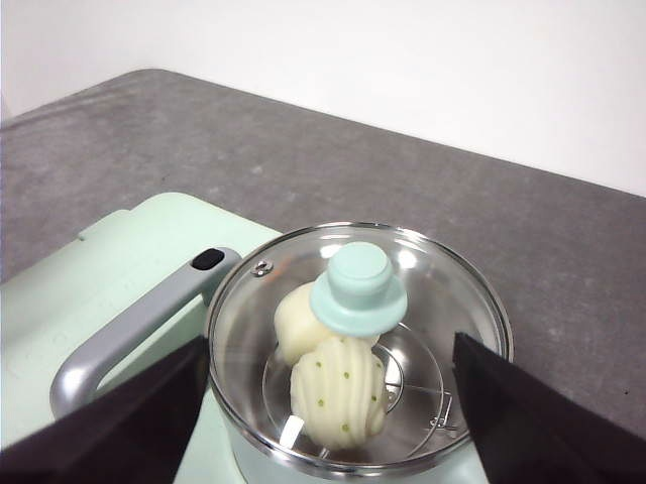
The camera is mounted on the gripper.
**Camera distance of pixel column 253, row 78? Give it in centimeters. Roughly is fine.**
80 cm

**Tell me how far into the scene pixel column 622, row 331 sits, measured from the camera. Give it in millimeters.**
411 mm

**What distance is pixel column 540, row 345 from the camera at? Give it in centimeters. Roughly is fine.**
40 cm

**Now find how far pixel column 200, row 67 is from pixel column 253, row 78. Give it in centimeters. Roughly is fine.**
13 cm

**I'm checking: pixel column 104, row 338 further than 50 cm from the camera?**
no

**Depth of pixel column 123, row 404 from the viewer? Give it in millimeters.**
85 mm

